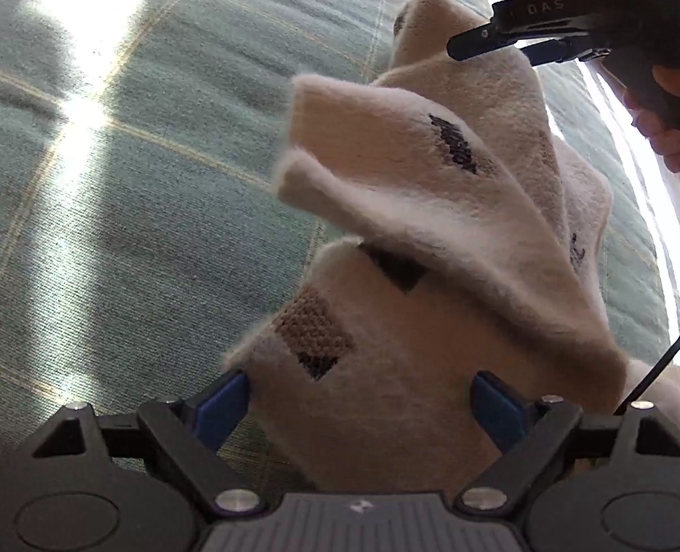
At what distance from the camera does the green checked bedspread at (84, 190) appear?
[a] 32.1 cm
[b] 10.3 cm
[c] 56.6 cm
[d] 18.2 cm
[d] 18.2 cm
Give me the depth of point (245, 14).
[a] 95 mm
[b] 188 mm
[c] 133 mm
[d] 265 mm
[d] 265 mm
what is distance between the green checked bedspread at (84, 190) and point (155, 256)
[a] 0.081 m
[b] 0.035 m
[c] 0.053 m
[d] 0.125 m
[c] 0.053 m
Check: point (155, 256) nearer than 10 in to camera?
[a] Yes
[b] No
[a] Yes
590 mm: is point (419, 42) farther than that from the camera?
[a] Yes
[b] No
[b] No
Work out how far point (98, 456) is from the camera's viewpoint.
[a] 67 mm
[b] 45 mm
[a] 67 mm
